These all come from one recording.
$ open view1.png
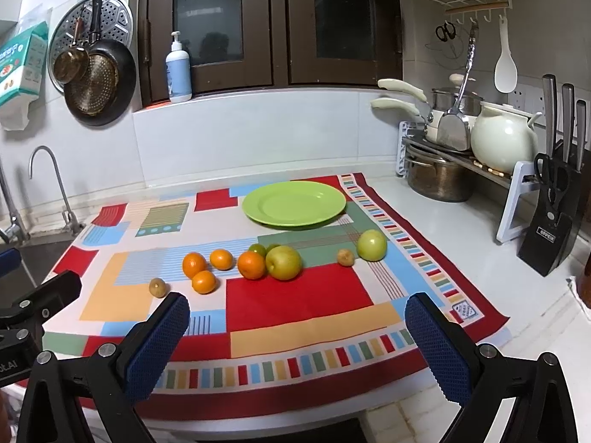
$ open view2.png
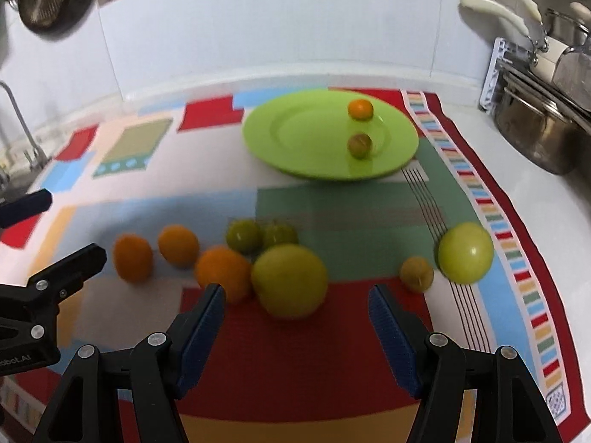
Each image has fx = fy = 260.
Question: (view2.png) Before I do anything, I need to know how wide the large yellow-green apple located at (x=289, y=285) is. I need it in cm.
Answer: 4.6

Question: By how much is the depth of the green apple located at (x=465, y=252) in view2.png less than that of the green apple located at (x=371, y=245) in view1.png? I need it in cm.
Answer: 21.9

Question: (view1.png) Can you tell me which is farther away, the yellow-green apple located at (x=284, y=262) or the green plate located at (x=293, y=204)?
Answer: green plate

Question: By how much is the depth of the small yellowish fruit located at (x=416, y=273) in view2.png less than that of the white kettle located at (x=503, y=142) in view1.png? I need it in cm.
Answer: 19.1

